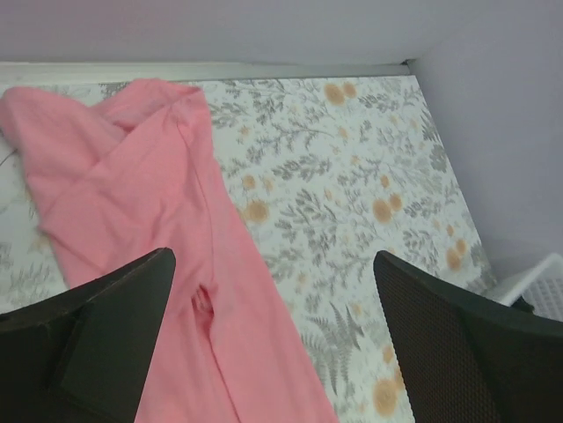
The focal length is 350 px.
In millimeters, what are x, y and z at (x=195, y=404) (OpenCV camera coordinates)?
(-78, 186, 336)

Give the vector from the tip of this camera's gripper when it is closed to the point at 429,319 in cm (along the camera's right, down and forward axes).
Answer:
(4.5, 1.1, -5.3)

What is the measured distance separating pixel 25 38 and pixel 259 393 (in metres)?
0.42

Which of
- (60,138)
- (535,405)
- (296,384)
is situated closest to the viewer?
(535,405)

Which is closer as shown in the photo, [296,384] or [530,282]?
[296,384]

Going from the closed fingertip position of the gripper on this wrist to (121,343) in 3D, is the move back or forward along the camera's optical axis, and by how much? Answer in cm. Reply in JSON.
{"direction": "back", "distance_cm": 4.8}

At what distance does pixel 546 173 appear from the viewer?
0.59 meters

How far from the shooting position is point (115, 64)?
0.38 meters

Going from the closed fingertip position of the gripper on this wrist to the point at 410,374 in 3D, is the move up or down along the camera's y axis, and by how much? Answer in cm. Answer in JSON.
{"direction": "down", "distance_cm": 3.3}

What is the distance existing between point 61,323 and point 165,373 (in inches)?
11.52

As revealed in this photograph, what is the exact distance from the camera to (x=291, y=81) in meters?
0.51

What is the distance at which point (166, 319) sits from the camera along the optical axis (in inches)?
13.47

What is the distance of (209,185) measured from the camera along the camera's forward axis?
395 millimetres

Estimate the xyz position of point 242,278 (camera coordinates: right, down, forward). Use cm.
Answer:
(-3.7, 7.2, 39.5)

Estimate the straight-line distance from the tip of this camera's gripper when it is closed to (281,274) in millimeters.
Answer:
279

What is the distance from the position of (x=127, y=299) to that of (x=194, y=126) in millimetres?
325

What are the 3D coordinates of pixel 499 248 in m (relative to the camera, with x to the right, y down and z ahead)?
(0.447, 0.068, 0.679)

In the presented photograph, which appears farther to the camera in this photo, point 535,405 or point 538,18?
point 538,18

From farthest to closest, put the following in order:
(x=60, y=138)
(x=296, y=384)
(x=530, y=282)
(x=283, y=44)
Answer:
1. (x=530, y=282)
2. (x=283, y=44)
3. (x=296, y=384)
4. (x=60, y=138)

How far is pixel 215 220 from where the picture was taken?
388 millimetres

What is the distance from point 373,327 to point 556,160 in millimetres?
434

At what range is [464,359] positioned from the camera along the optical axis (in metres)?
0.08

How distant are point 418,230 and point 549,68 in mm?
336

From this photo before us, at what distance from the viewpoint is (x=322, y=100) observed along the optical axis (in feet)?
1.76

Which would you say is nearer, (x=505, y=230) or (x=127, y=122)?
(x=127, y=122)

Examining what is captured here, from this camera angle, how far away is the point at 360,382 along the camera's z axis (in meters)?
0.44

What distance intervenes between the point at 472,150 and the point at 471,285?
264 mm
